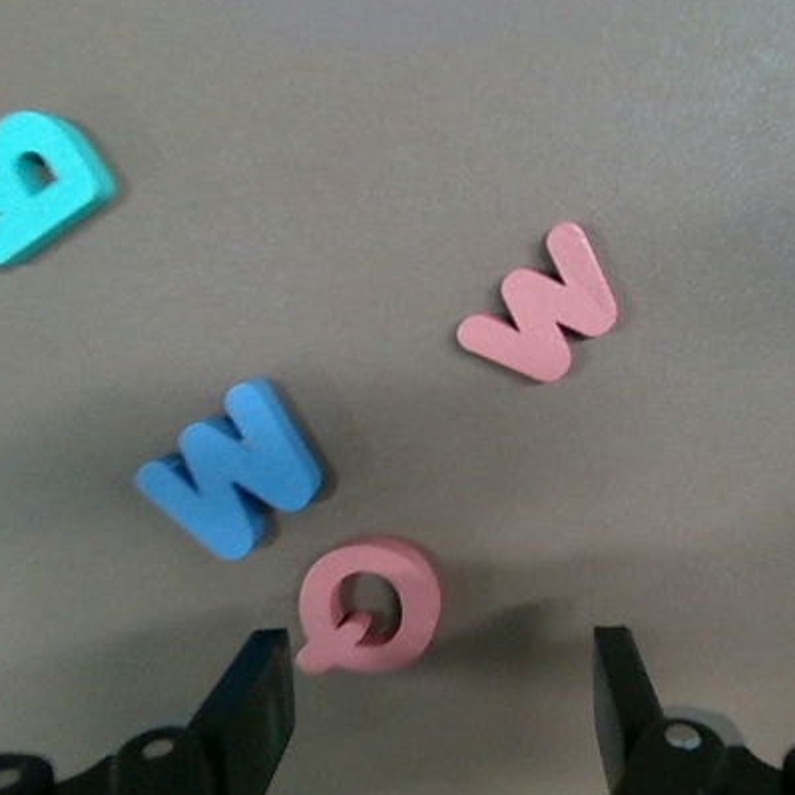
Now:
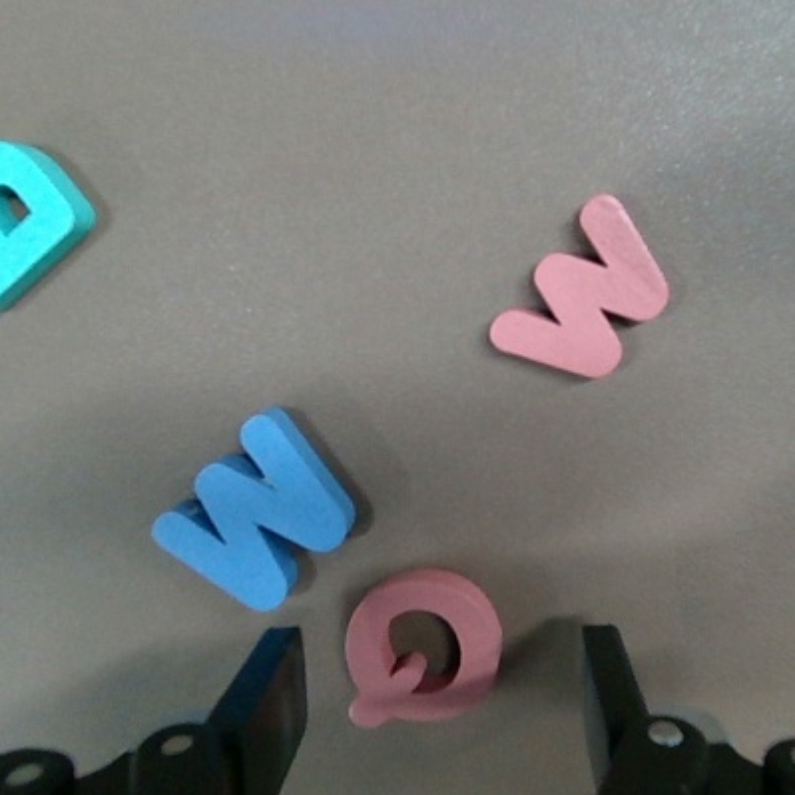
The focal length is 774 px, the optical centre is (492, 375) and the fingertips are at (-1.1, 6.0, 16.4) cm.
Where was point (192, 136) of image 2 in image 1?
[208, 126]
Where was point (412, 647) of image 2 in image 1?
[359, 604]
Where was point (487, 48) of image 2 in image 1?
[481, 81]
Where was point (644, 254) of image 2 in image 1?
[599, 277]
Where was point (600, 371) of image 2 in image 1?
[551, 376]
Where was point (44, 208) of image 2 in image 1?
[70, 176]
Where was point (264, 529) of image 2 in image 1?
[237, 485]
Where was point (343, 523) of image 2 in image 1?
[309, 487]
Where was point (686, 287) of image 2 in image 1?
[633, 311]
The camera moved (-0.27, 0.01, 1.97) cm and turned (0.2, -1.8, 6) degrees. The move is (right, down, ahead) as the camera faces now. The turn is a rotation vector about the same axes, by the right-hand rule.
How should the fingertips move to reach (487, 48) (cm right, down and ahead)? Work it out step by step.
Same point in image 1: (481, 81)
Lens distortion: small
With the camera's turn undone = (481, 81) rotated by (-0.2, 1.8, -6) degrees = (475, 86)
Disparity in y = 86 − 48 = 38 px
Pixels from centre = 86 − 375 = -289 px
Depth = (focal length × move down − pixels from centre × move ahead) ÷ disparity = (774 × 0.01 − (-289) × 1.97) ÷ 38 = (7.74 − (-569.33)) ÷ 38 = 577.07 ÷ 38 = 15.2 cm
Right of the camera = (x − centre x) × depth ÷ focal length = (487 − 492) × 15.2 ÷ 774 = -0.1 cm
Down from the camera = (y − centre y) × depth ÷ focal length = (48 − 375) × 15.2 ÷ 774 = -6.4 cm
From the fingertips = (right, down, depth) − fingertips = (-0.1, -6.4, 15.2) − (-1.1, 6.0, 16.4) = (1.0, -12.4, -1.2) cm
Would the fingertips close on that exact spot? no
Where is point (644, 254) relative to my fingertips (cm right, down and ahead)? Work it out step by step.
Same point in image 1: (599, 277)
Lens distortion: small
With the camera's turn undone = (599, 277) rotated by (-0.2, 1.8, -6) degrees = (613, 267)
Disparity in x = 613 − 644 = -31 px
Pixels from centre = 613 − 492 = 121 px
Depth = (focal length × move right − pixels from centre × move ahead) ÷ disparity = (774 × (-0.27) − 121 × 1.97) ÷ (-31) = (-208.98 − 238.37) ÷ (-31) = -447.35 ÷ (-31) = 14.4 cm
Right of the camera = (x − centre x) × depth ÷ focal length = (644 − 492) × 14.4 ÷ 774 = 2.8 cm
Down from the camera = (y − centre y) × depth ÷ focal length = (254 − 375) × 14.4 ÷ 774 = -2.3 cm
From the fingertips = (right, down, depth) − fingertips = (2.8, -2.3, 14.4) − (-1.1, 6.0, 16.4) = (3.9, -8.3, -2.0) cm
Would the fingertips close on that exact spot? no
